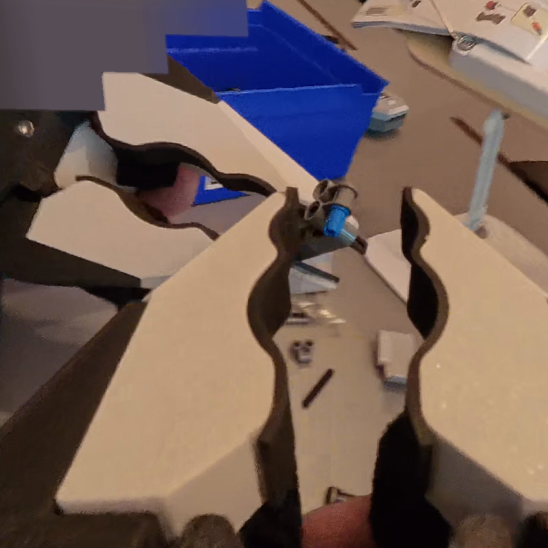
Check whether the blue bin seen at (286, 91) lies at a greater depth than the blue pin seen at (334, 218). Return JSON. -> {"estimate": true}
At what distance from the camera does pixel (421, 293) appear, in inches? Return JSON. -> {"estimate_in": 4.0}
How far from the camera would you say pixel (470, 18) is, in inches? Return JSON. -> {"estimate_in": 11.9}
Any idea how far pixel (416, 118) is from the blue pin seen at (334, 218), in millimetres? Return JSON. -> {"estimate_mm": 561}
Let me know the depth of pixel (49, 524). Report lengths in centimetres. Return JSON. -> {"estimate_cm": 6.6}
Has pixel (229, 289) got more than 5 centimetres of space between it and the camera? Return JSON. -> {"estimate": true}
